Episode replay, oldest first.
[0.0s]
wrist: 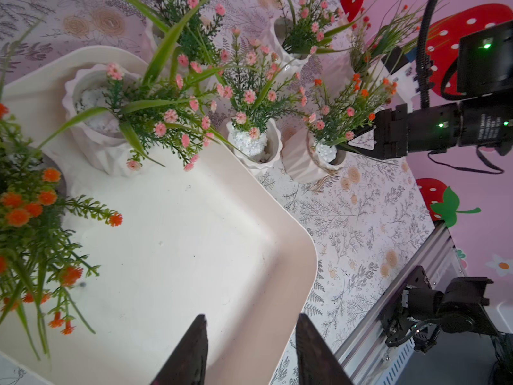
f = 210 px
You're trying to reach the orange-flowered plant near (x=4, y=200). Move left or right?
Left.
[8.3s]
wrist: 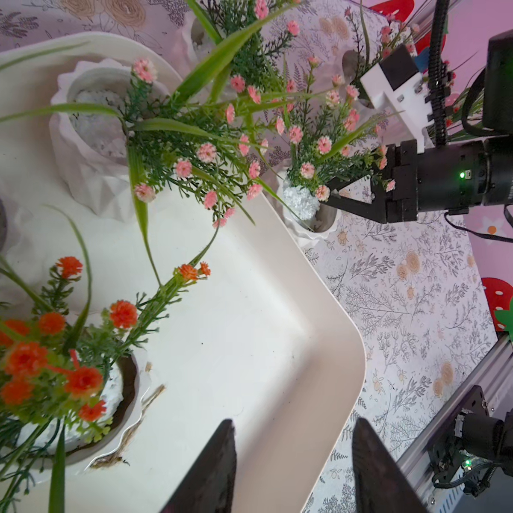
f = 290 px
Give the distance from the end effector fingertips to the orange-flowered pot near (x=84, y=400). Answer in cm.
6.9 cm.
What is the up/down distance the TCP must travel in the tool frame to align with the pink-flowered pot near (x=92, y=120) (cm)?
8.3 cm up.
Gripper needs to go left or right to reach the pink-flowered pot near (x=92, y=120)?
Left.
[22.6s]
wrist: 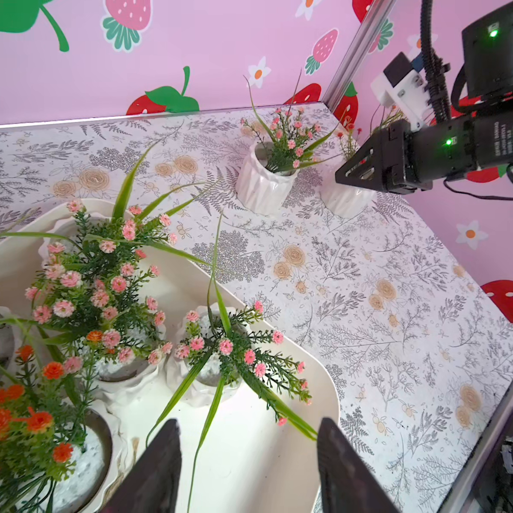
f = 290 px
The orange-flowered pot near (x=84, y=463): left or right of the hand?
Left.
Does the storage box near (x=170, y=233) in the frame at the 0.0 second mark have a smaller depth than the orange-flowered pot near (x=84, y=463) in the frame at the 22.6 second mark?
No.
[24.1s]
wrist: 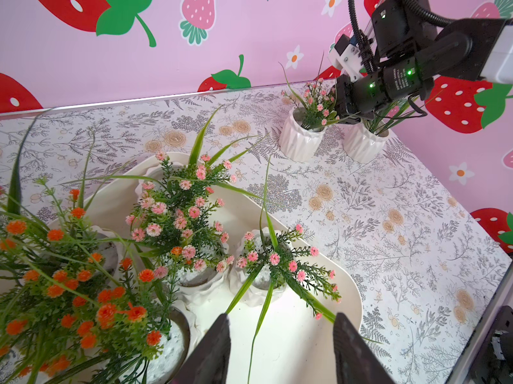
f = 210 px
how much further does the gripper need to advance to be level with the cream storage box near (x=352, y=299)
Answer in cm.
14.5 cm.
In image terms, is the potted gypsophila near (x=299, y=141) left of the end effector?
No.
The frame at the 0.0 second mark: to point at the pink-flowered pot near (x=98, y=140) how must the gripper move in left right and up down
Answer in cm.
14.8 cm to the left, then 4.3 cm up.
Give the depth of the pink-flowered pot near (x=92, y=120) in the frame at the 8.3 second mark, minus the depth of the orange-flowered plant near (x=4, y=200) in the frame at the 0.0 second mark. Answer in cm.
7.3 cm.
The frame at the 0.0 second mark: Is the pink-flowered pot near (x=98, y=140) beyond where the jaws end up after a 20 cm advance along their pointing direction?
No.
